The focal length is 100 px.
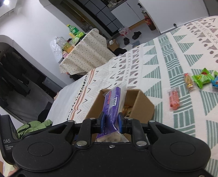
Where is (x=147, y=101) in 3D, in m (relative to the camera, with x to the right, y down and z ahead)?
(0.079, 0.026, 0.213)

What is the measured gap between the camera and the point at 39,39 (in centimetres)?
132.7

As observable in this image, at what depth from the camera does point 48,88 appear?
2279mm

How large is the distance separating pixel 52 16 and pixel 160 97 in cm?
193.9

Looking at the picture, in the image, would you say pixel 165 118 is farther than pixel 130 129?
Yes

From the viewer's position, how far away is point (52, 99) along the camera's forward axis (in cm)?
247.9

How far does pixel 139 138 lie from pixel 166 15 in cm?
149.3

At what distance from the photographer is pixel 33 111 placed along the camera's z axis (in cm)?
193.2

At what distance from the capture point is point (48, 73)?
1534 mm

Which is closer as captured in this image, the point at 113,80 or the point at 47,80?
the point at 113,80

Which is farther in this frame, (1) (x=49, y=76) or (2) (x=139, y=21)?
(2) (x=139, y=21)

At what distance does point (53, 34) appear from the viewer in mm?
1452

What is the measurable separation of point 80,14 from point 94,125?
3530mm

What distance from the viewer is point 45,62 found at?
1428 millimetres

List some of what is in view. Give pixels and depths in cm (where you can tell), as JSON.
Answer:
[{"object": "orange bar", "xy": [174, 100], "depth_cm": 21.4}, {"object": "box", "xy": [141, 103], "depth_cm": 19.9}, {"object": "green packet", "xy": [202, 79]}, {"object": "purple snack pack", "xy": [112, 103], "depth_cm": 14.6}, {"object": "cloth-covered table", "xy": [84, 54], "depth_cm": 84.3}]

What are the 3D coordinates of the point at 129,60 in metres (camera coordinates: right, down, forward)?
(0.098, -0.155, 0.530)

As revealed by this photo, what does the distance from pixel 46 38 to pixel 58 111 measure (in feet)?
4.88

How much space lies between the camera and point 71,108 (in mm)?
667
